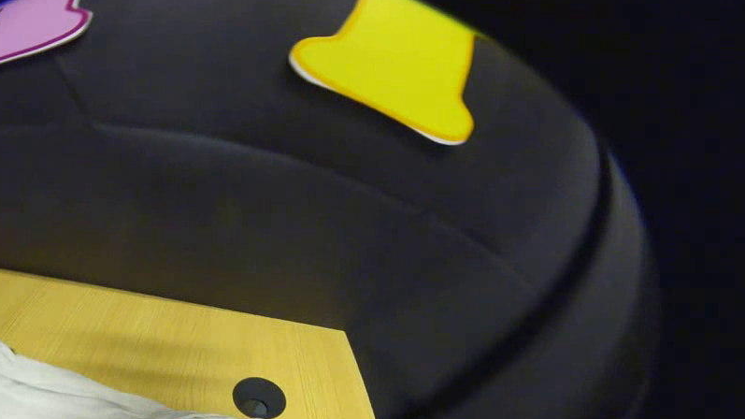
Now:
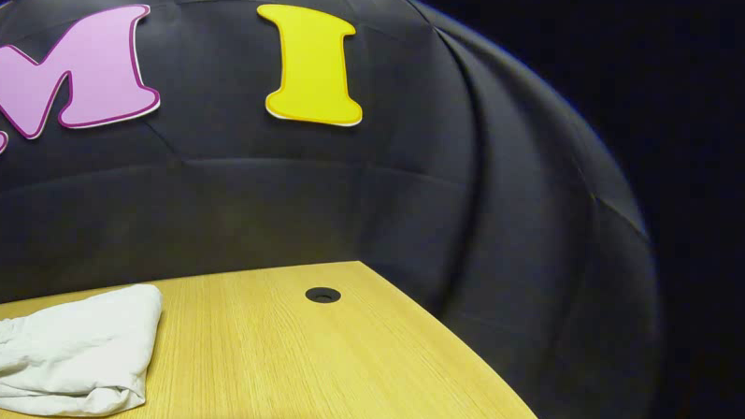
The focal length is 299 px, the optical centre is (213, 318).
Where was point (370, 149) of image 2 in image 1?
[444, 193]
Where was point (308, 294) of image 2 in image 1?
[232, 390]
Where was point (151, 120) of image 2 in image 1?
[63, 55]
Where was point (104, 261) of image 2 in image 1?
out of view
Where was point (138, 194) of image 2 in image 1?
[26, 170]
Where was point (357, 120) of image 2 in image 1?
[458, 139]
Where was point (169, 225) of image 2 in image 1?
[68, 223]
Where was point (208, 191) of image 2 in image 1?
[132, 183]
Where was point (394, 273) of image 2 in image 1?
[381, 362]
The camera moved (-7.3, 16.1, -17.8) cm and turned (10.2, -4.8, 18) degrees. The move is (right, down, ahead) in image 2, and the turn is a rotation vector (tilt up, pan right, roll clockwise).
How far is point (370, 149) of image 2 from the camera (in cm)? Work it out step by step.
Same point in image 1: (444, 193)
Lens distortion: too large to triangulate
Depth ≈ 38.7 cm
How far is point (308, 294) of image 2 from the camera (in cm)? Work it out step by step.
Same point in image 1: (232, 390)
Lens distortion: too large to triangulate
Depth ≈ 44.8 cm
